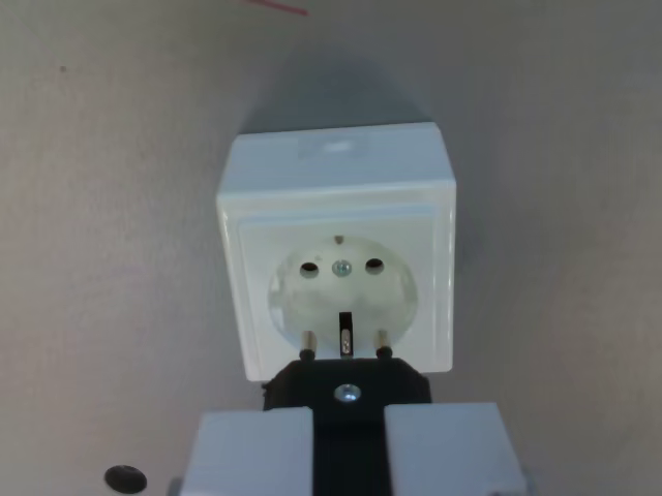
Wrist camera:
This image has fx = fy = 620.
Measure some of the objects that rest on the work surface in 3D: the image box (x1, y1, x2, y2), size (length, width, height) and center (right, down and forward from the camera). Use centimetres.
white power socket: [217, 123, 455, 380], [5.9, 5.8, 5.1], [0.3, -0.2, 18.3] cm

